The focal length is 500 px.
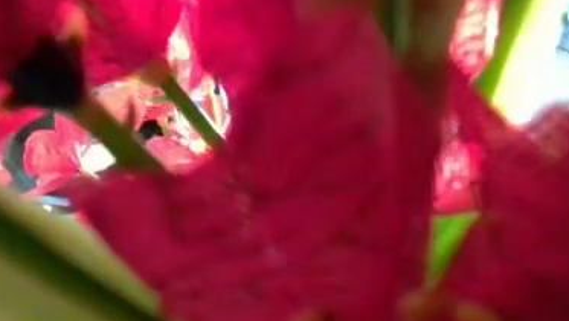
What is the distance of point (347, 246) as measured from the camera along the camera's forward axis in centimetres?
6.5

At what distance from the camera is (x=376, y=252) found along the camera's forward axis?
6.5 cm

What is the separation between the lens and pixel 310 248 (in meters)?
0.066

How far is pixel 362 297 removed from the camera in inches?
2.59

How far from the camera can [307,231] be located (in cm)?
6.6

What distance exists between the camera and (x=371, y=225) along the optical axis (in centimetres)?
6.5

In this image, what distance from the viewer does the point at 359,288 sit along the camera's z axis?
0.066 m
